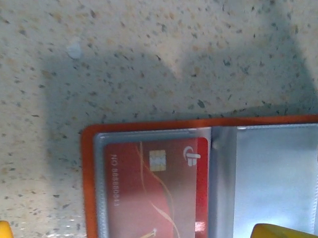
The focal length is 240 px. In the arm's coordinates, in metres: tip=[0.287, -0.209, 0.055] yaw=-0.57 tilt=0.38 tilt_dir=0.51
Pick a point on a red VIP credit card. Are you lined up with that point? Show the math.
Red VIP credit card: pixel (155, 216)
Spot straight below the gripper: (119, 205)
Offset right in the picture ≈ 0.020 m
Offset up in the picture ≈ -0.006 m
Picture right, in the arm's axes = (cos(yaw), sin(yaw)) = (cos(-0.57), sin(-0.57)) = (0.842, -0.540)
Picture up, in the arm's axes = (-sin(yaw), cos(yaw)) = (0.540, 0.842)
Move = offset right · picture right + offset up · picture up = 0.020 · (0.842, -0.540) + (-0.006) · (0.540, 0.842) = (0.014, -0.016) m
New position = tip + move = (0.287, -0.209) + (0.014, -0.016) = (0.301, -0.225) m
Distance to move = √(0.014² + (-0.016)²) = 0.021 m
Lined up (within 0.02 m)? 0.021 ≥ 0.02, so no
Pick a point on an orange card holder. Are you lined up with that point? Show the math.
Orange card holder: pixel (88, 203)
Spot straight below the gripper: (119, 205)
Offset right in the picture ≈ -0.016 m
Offset up in the picture ≈ -0.002 m
Picture right, in the arm's axes = (cos(yaw), sin(yaw)) = (cos(-0.57), sin(-0.57)) = (0.842, -0.540)
Picture up, in the arm's axes = (-sin(yaw), cos(yaw)) = (0.540, 0.842)
Move = offset right · picture right + offset up · picture up = -0.016 · (0.842, -0.540) + (-0.002) · (0.540, 0.842) = (-0.015, 0.007) m
New position = tip + move = (0.287, -0.209) + (-0.015, 0.007) = (0.272, -0.202) m
Distance to move = √((-0.015)² + 0.007²) = 0.017 m
Lined up (within 0.02 m)? 0.017 < 0.02, so yes
